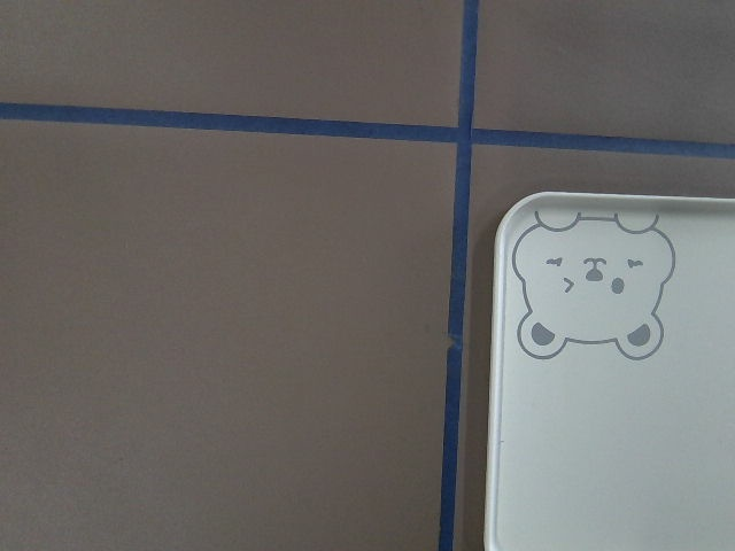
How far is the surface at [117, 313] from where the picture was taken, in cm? The depth is 33.9 cm.
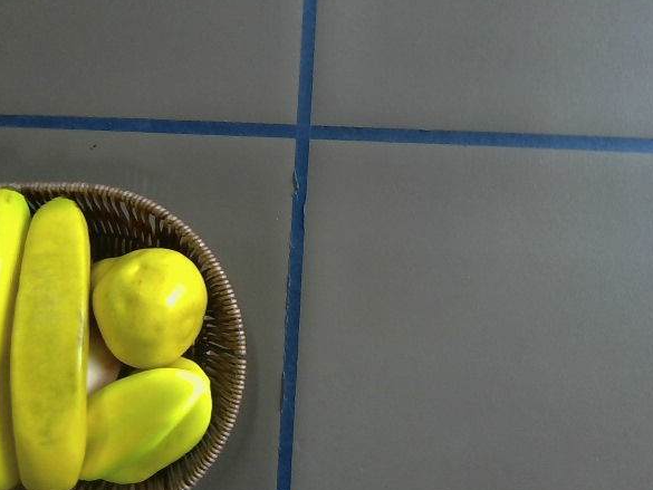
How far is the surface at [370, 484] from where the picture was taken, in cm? The depth is 37.5 cm.
